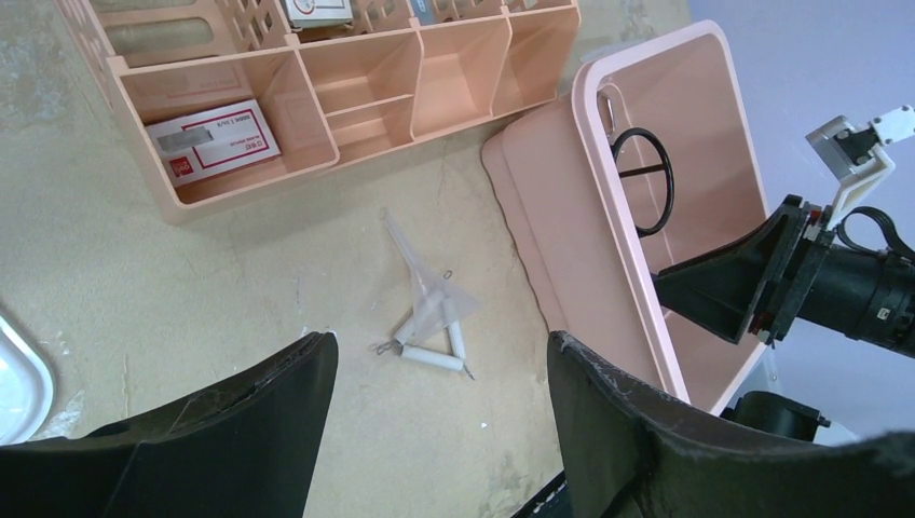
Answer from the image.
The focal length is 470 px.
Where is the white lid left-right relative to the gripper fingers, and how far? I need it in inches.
left: 8.4
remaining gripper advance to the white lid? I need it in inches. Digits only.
1.2
